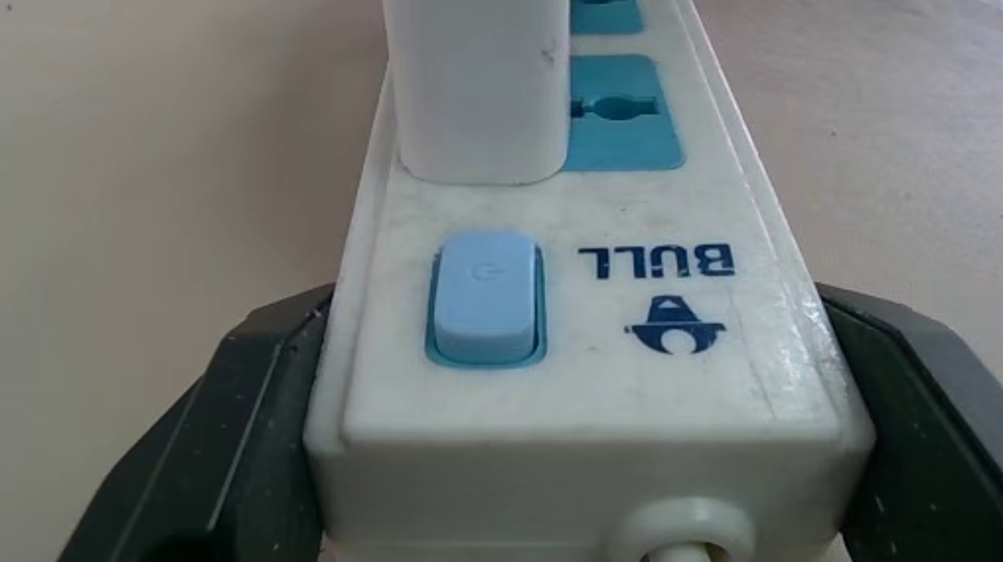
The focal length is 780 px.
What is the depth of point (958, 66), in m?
0.20
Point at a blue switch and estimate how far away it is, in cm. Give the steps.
Pixel: (486, 284)
Endpoints: (433, 298), (538, 298)
Span in the image = 538 − 433 = 105 px
Physical span ≈ 1.1 cm
Depth = focal length × physical span / span in the image = 780 × 1.1 / 105 = 8.2 cm
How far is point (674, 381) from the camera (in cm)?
8.0
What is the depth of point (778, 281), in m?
0.09
